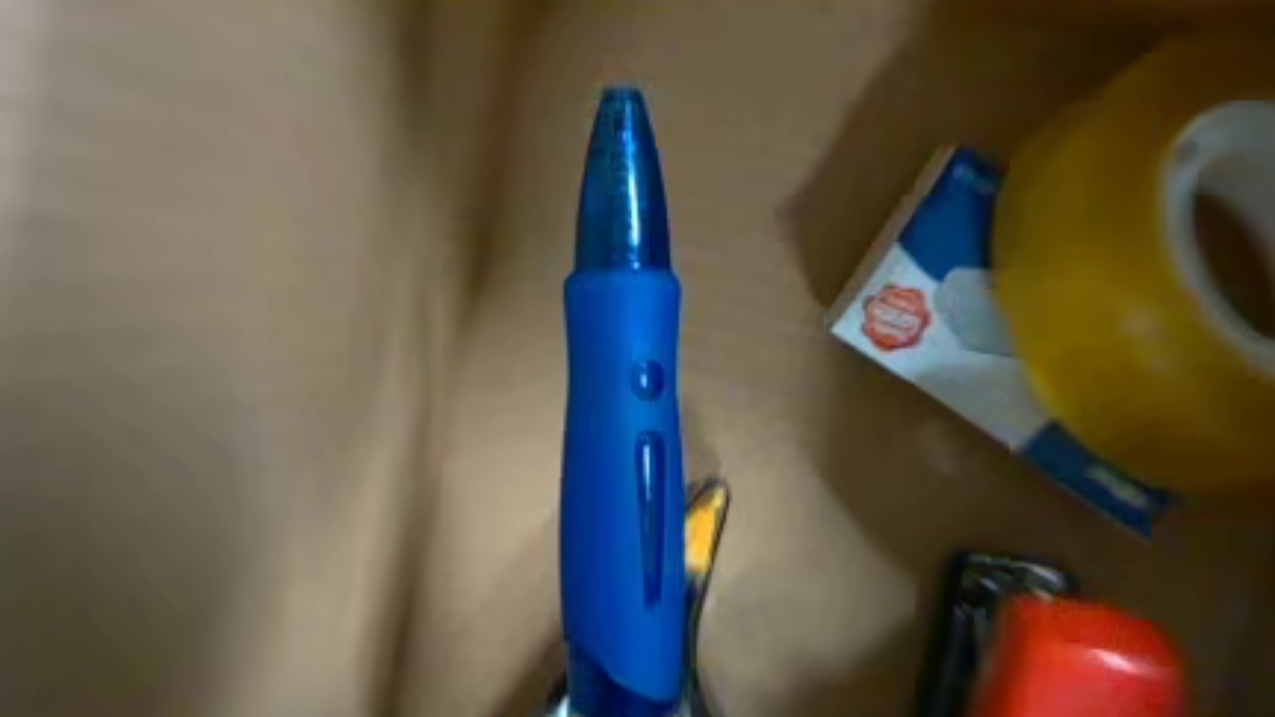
What's the spatial distance between the tape roll @ <1232, 234> and the blue cap @ <621, 240>? I need it in meters. A rough figure will do. Just the number.
Answer:
0.09
The blue pen @ <621, 485> is how far from the camera? I need it in meters. A rough figure will do. Just the number.
Answer:
0.08
Please report the distance between the lens and the blue cap @ <621, 240>. I need it in meters. A rough figure will do. Just the number.
Answer:
0.09
